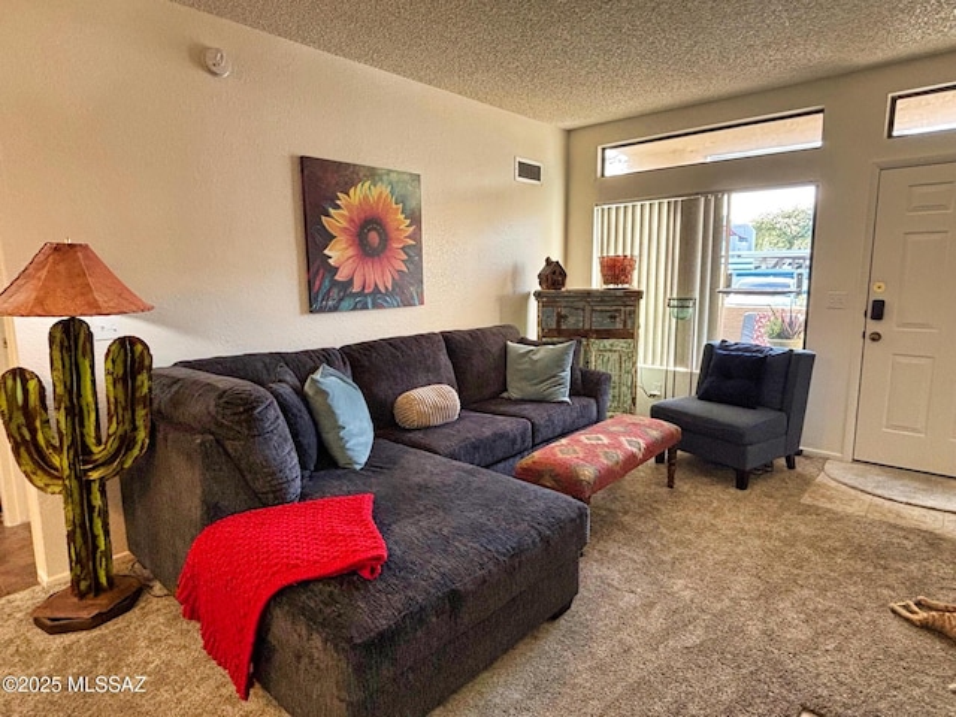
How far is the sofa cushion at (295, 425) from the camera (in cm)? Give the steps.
Endpoints: (278, 381), (314, 470)
Physical size ≈ 39.9 cm
Size in the image = √((314 − 278)² + (470 − 381)²) = 96 px
Focal length ≈ 560 px
Depth = focal length × physical size ÷ size in the image = 560 × 39.9 ÷ 96 = 232.8 cm
